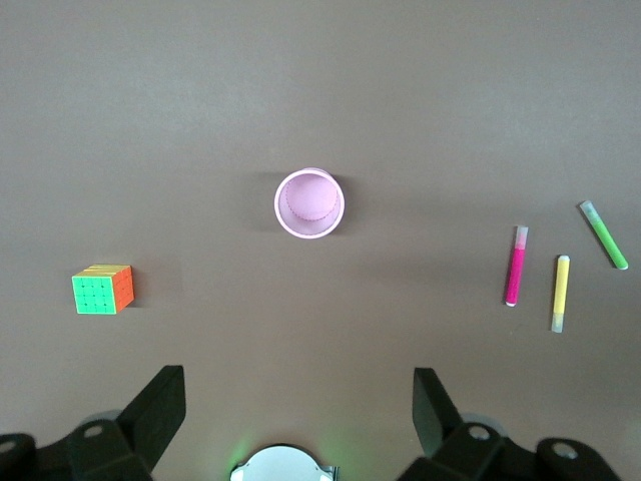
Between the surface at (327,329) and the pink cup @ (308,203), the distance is 0.212 meters.
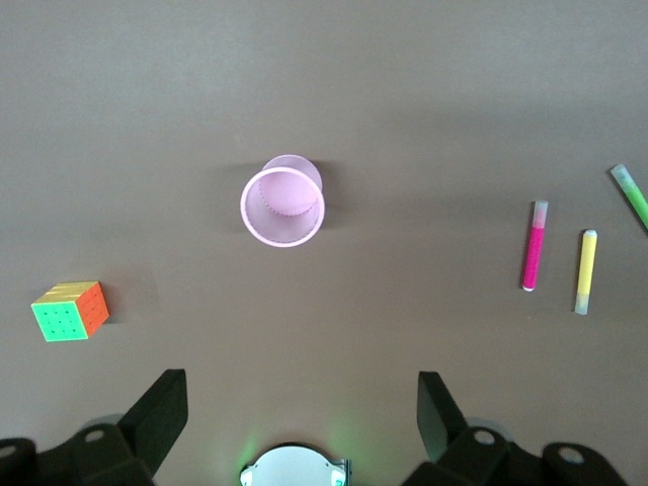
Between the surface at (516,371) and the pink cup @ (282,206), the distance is 0.457 meters.
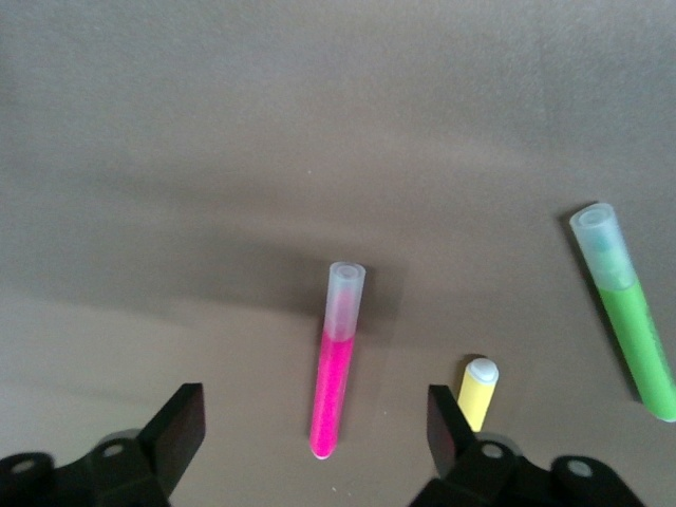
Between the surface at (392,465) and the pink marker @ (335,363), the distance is 0.103 meters.
